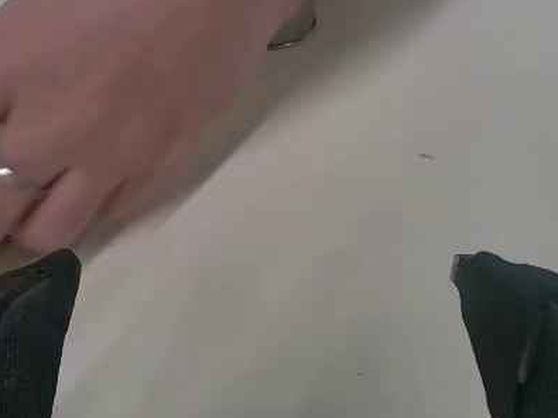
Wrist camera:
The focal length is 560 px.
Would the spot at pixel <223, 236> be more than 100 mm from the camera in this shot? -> Yes
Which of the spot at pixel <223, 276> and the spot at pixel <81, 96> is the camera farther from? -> The spot at pixel <223, 276>
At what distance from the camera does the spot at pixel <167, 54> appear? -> Approximately 184 mm
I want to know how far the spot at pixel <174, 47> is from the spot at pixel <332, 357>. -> Approximately 115 mm
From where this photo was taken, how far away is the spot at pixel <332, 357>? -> Approximately 180 mm
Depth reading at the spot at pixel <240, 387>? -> Approximately 176 mm
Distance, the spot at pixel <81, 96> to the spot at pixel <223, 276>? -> Approximately 81 mm
